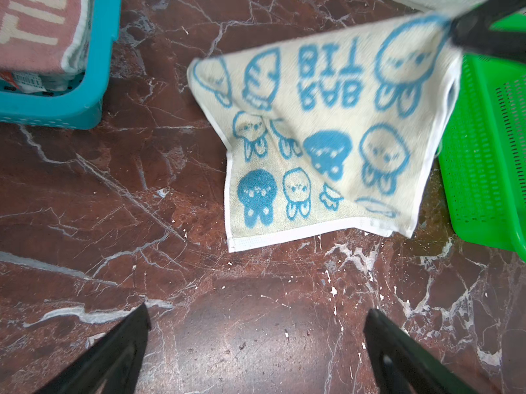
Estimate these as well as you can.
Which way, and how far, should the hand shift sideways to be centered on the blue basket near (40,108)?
132 millimeters left.
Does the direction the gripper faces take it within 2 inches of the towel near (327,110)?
No.
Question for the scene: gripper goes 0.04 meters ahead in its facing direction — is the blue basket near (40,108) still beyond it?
Yes.
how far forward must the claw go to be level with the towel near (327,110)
146 millimeters.
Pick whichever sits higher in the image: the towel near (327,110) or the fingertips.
The towel near (327,110).
